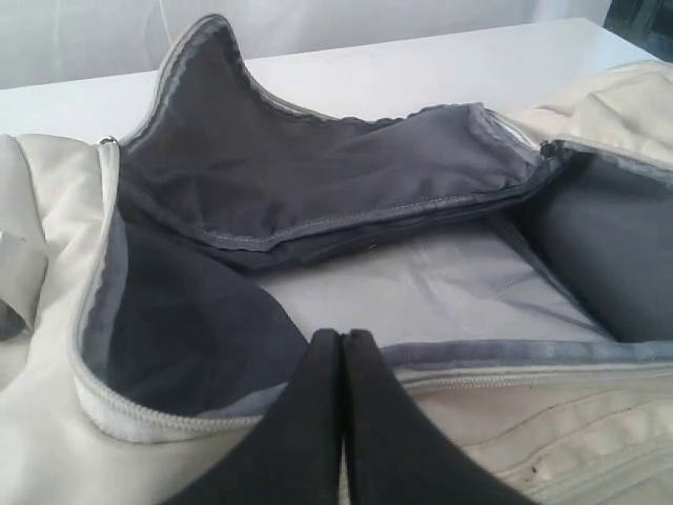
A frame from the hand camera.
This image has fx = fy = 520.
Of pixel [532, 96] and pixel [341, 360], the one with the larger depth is pixel [532, 96].
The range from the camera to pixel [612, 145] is 30.0 cm.
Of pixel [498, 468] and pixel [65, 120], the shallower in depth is pixel [498, 468].
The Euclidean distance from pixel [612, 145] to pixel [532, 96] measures 34.2 cm.
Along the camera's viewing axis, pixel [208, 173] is 37.1 cm out.
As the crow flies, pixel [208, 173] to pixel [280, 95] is 26.5 cm.
